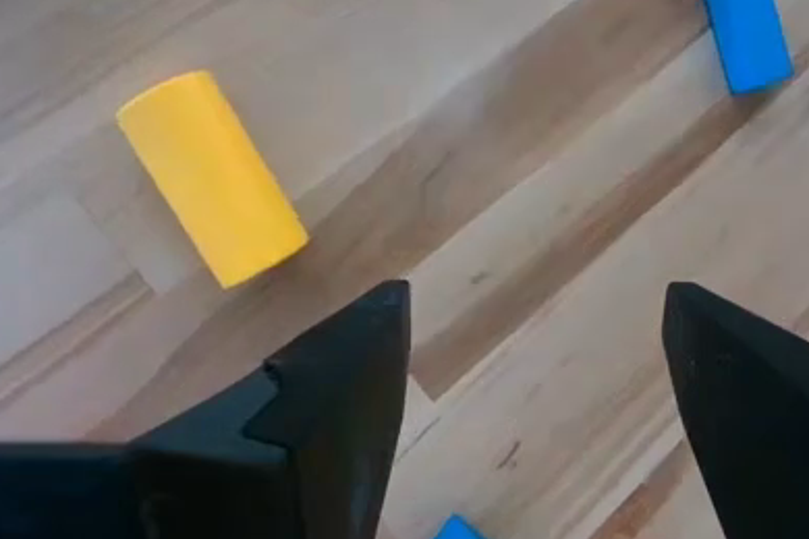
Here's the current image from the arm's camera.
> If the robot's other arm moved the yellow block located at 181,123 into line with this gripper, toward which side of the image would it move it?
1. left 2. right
2.
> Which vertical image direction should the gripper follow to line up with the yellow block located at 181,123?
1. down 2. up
2.
